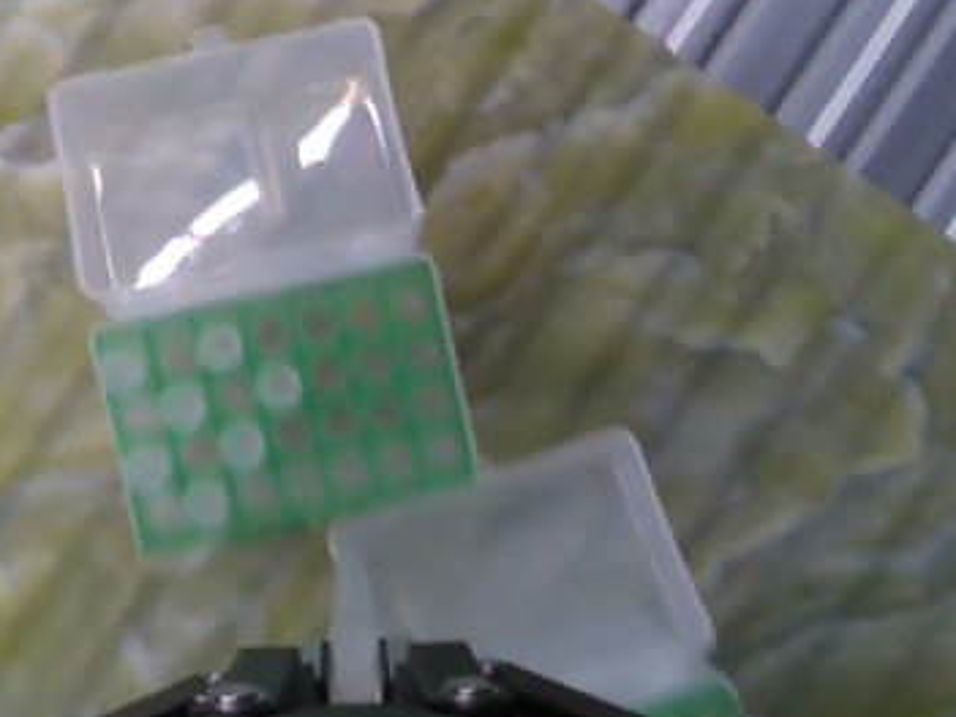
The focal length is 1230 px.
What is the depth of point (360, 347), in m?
0.428
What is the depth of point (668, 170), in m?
0.565
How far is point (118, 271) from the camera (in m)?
0.556
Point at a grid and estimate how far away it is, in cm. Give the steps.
Position in the image: (287, 396)
Endpoints: (117, 446), (455, 372)
Apparent size = √((455 − 117)² + (446 − 372)²) = 346 px
Actual size ≈ 12.0 cm
Distance = focal length × actual size / apparent size = 1230 × 12.0 / 346 = 42.7 cm
